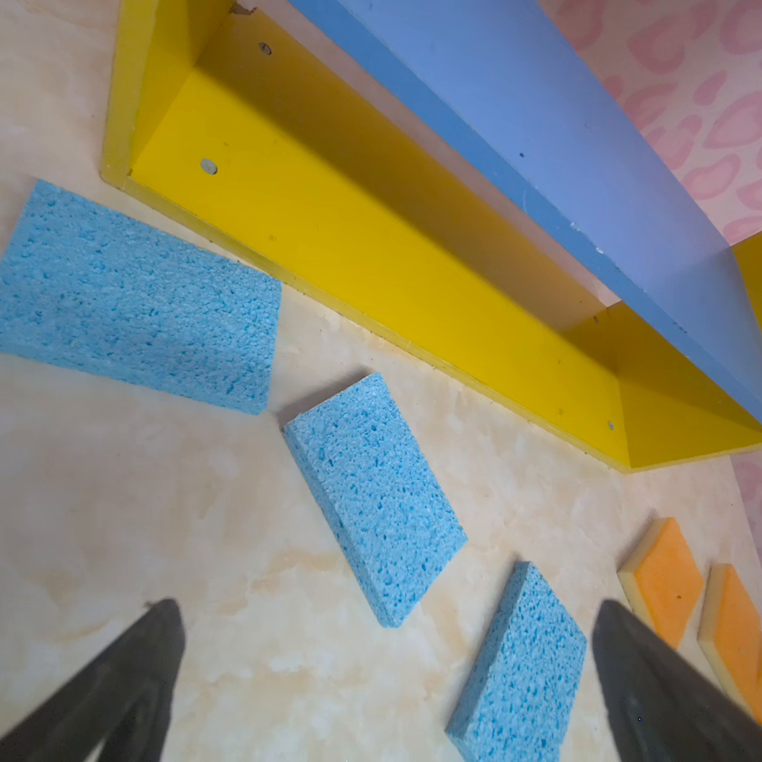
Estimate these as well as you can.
To grasp the blue board @ [474, 61], the jaws have to slide right.
The vertical component of the light blue sponge @ [516, 700]'s offset from the gripper axis, in the wrist image, is 0.193 meters down.
Centering the tool tip on the orange sponge @ [660, 575] calls for a sideways translation of 0.261 meters right.
The lateral offset of the light blue sponge @ [516, 700] from the gripper fingertips is 0.083 meters right.
